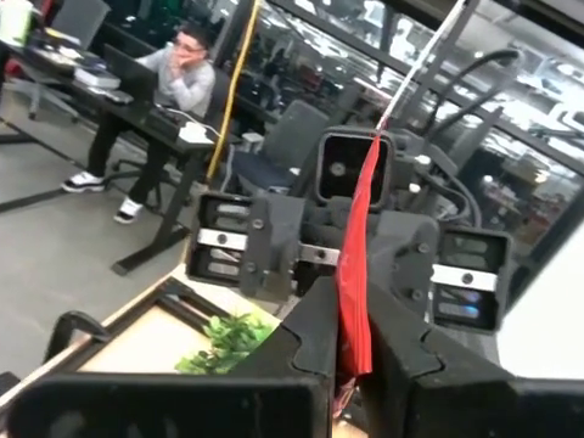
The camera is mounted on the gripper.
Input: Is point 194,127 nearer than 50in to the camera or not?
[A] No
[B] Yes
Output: A
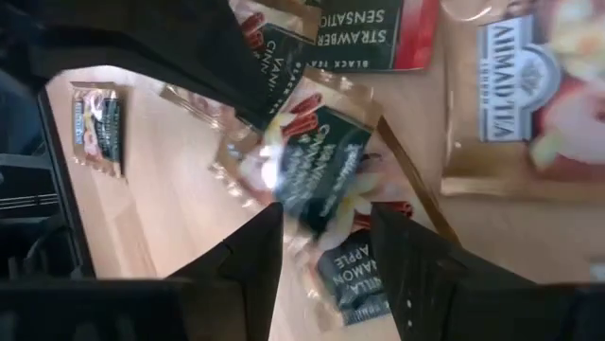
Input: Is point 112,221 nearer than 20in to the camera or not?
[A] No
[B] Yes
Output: B
